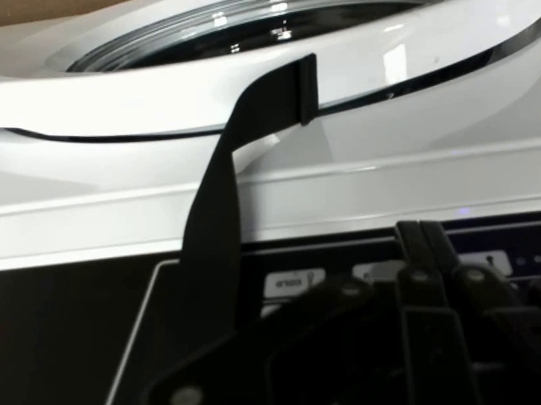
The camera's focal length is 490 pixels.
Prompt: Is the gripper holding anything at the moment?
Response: No, it doesn't appear to be holding anything.

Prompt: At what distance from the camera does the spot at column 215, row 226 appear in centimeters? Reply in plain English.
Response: That's 21.4 centimetres.

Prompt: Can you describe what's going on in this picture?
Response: A black gripper with jointed, riveted parts is in front of a shiny white appliance that looks like a washing machine or dryer. The appliance has a rounded door with dark glass and a black control panel with light-coloured labelled buttons. The view looks upside down, since the lettering on the panel is inverted.

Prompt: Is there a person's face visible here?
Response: No, there is no face in view.

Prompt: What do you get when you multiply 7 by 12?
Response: 84

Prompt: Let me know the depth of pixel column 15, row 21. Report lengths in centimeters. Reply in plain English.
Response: Roughly 113.3 centimetres.

